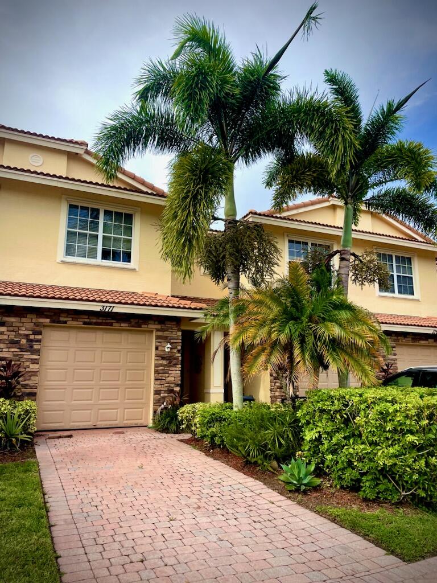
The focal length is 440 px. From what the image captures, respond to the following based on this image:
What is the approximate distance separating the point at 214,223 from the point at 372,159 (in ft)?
14.4

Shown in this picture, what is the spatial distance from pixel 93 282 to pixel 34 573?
30.1ft

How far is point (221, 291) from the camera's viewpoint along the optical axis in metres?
15.4

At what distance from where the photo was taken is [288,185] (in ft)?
36.4

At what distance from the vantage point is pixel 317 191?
11477 mm

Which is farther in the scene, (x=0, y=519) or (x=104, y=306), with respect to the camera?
(x=104, y=306)

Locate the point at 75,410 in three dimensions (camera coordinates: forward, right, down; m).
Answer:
(11.13, -3.62, 3.01)

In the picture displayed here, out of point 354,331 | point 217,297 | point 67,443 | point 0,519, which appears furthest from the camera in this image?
point 217,297

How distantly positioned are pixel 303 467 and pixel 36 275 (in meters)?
8.59

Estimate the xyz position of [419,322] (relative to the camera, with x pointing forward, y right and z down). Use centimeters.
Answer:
(1535, 705, 109)

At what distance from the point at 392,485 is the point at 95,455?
17.5 ft

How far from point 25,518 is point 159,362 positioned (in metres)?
7.01

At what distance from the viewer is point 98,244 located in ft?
41.4

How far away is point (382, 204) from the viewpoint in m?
12.0

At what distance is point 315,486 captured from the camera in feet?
20.9

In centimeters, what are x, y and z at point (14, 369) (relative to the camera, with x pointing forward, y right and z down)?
(1019, -474, 181)

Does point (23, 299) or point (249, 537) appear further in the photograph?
point (23, 299)

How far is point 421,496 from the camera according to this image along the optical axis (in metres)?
5.45

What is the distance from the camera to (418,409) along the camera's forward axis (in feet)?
18.4

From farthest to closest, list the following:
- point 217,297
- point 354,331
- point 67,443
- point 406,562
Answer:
point 217,297 > point 67,443 > point 354,331 > point 406,562

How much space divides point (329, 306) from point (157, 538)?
15.5 feet

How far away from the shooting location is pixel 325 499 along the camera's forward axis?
594cm
